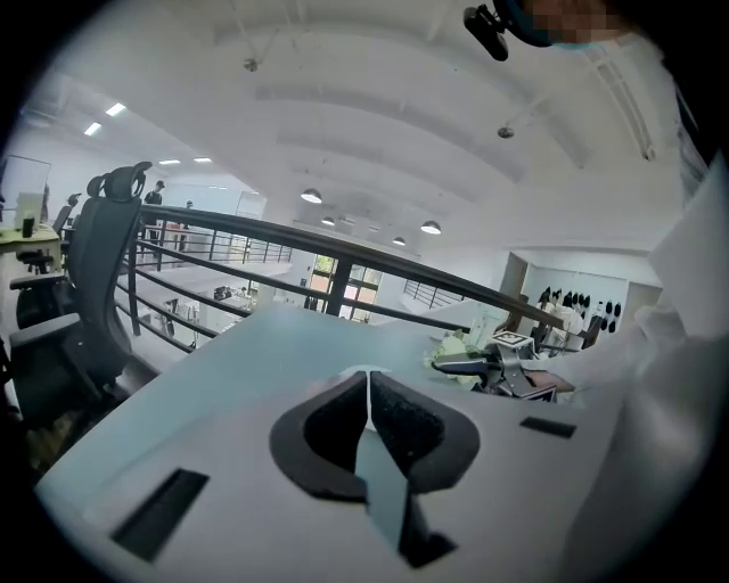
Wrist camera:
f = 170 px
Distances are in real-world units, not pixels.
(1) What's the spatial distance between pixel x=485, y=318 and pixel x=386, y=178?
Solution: ~4.65 metres
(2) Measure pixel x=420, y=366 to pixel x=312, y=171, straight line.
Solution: ~5.51 metres
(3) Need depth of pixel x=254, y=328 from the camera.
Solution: ~0.34 metres
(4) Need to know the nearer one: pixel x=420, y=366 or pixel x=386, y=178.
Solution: pixel x=420, y=366
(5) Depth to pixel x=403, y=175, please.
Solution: ~3.75 metres
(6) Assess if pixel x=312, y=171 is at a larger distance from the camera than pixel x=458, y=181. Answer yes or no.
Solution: yes
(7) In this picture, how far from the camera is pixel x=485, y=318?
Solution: ~0.47 metres
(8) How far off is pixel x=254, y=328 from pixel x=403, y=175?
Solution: ~4.65 metres
